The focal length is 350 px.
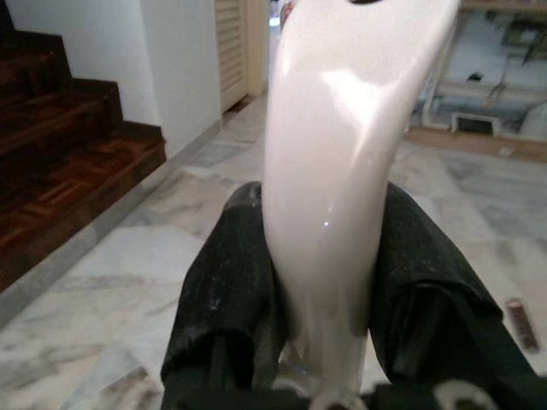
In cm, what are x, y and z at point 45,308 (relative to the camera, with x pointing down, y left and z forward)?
(30.3, 63.2, 96.0)

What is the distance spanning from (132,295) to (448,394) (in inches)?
41.62

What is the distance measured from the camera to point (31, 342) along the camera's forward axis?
885mm

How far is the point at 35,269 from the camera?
0.963 metres

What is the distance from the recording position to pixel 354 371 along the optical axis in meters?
0.078

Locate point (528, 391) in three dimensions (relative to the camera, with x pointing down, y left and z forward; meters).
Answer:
(0.041, -0.054, 0.074)

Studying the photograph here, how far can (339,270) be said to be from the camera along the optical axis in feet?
0.198

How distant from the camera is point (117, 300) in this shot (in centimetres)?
98.8

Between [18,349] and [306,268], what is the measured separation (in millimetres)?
1103

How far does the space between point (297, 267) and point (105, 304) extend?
1069 millimetres

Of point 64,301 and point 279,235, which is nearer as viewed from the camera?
point 279,235

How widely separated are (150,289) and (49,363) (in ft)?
0.952

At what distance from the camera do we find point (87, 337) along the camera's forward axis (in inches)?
35.31

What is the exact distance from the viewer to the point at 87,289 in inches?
40.09

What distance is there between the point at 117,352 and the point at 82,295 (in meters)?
0.233

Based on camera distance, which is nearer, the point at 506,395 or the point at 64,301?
the point at 506,395

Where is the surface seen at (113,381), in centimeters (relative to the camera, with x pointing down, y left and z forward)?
(43.2, 38.1, 82.1)

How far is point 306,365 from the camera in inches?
2.84

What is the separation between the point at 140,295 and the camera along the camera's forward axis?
1004 mm
